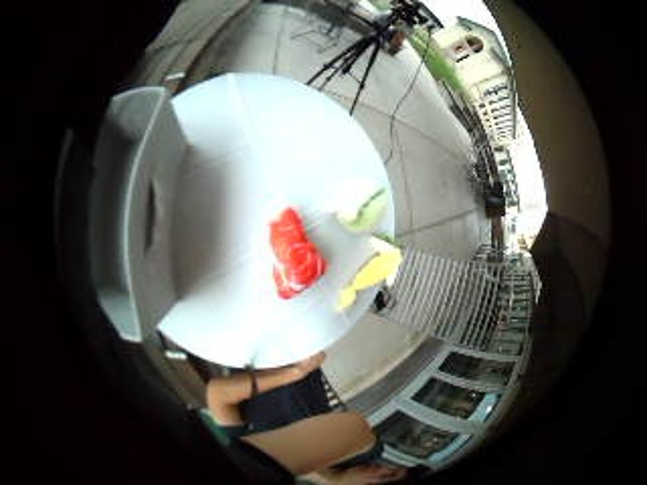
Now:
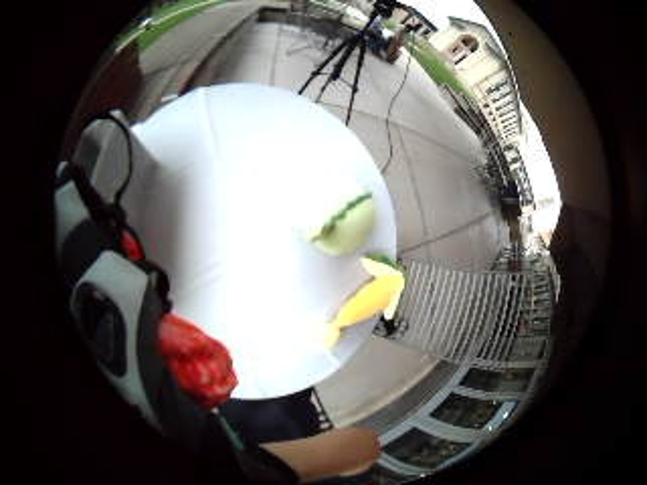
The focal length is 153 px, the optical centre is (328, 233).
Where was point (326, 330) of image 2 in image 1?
[344, 293]
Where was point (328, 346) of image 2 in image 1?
[344, 308]
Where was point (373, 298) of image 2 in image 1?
[378, 269]
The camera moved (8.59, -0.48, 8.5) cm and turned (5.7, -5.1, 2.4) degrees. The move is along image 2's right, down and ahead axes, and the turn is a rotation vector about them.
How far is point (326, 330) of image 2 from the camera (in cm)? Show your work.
Match in image 1: (344, 293)
Lens distortion: too large to triangulate
Depth by eye ≈ 26.5 cm
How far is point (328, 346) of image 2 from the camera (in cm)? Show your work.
Match in image 1: (344, 308)
Lens distortion: too large to triangulate
Depth by eye ≈ 26.5 cm
